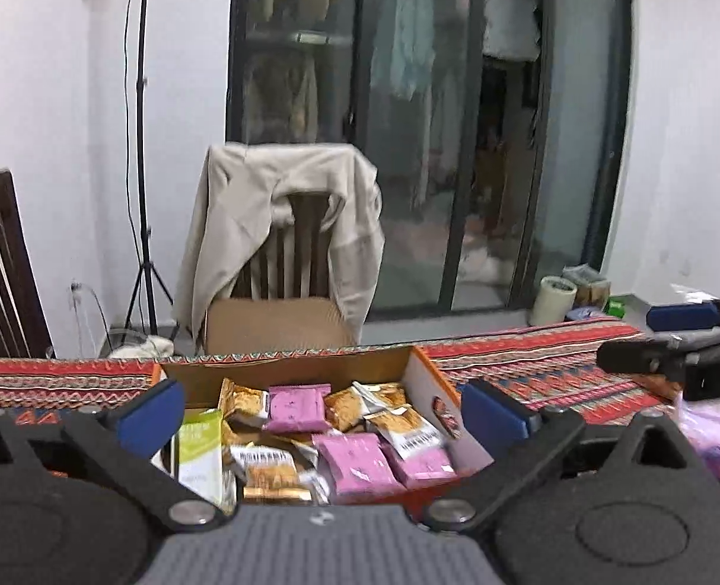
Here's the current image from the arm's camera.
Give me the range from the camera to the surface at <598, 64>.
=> Roughly 209.1cm from the viewpoint.
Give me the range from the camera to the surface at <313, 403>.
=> Roughly 49.8cm from the viewpoint.
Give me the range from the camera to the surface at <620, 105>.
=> Roughly 220.5cm from the viewpoint.
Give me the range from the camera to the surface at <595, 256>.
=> Roughly 258.7cm from the viewpoint.
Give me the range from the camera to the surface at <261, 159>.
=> Roughly 115.6cm from the viewpoint.
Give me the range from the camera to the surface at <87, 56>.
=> Roughly 133.1cm from the viewpoint.
